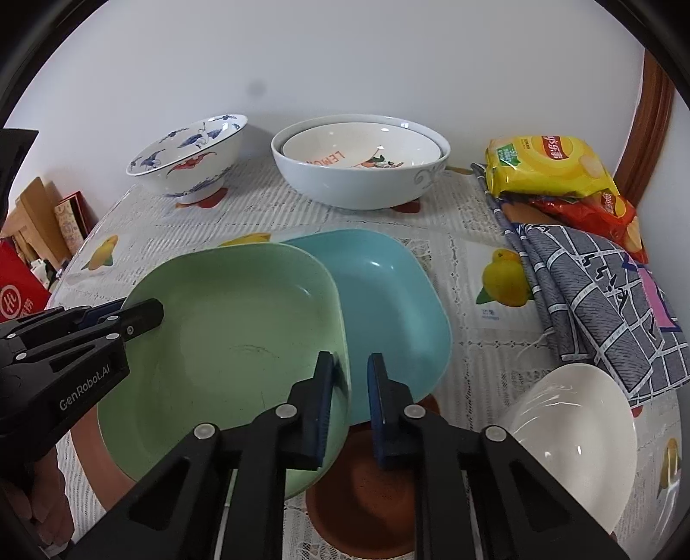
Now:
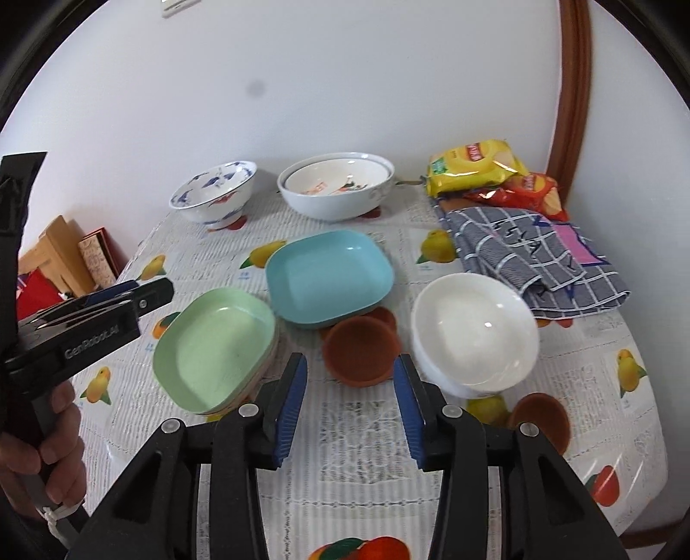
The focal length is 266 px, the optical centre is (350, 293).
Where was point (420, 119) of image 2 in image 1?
[481, 90]
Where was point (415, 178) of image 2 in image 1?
[464, 165]
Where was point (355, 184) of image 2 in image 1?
[385, 159]
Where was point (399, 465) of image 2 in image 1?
out of view
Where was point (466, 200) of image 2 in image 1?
[536, 210]
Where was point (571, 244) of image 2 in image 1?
[652, 298]
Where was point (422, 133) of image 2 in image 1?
[482, 109]
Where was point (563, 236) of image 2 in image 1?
[647, 286]
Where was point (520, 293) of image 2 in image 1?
[628, 397]
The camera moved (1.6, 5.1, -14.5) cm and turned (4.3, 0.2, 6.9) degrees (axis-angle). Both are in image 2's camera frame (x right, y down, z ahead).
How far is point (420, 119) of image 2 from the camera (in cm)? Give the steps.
Match in image 1: (481, 90)
Lens distortion: too large to triangulate
Estimated depth ≈ 43.4 cm
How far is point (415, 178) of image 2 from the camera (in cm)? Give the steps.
Match in image 1: (464, 165)
Lens distortion: too large to triangulate
Estimated depth ≈ 52.4 cm
